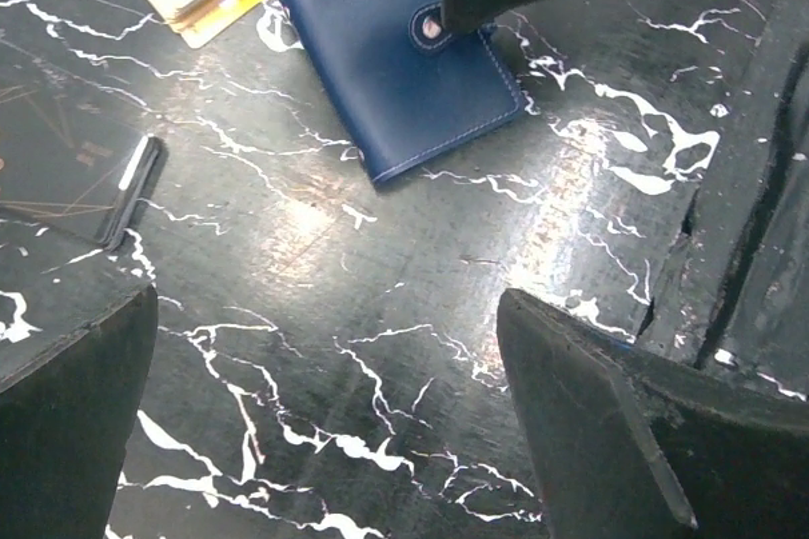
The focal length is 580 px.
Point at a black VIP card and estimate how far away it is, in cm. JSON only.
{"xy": [54, 162], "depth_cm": 26.1}
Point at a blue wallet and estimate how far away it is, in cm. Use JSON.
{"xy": [419, 84], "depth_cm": 25.2}
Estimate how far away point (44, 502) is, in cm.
9.3
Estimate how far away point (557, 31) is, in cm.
26.9
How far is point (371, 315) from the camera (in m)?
0.257
